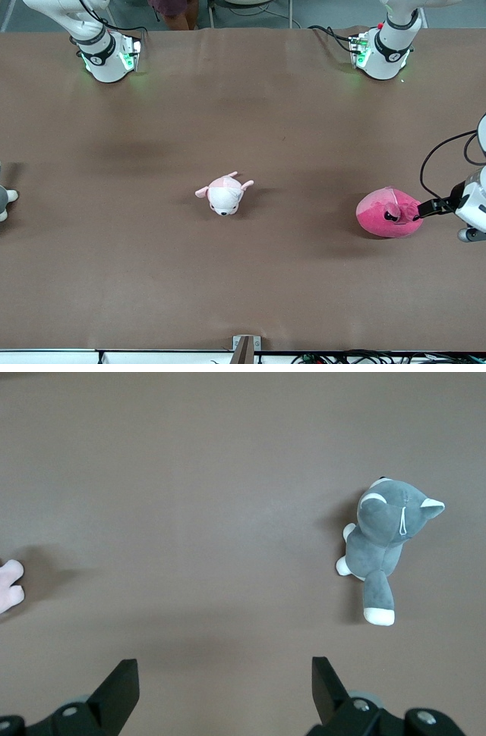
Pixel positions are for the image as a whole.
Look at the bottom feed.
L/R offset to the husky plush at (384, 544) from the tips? Right by 26.1 centimeters
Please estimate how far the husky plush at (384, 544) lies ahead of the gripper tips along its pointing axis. 35.7 centimeters
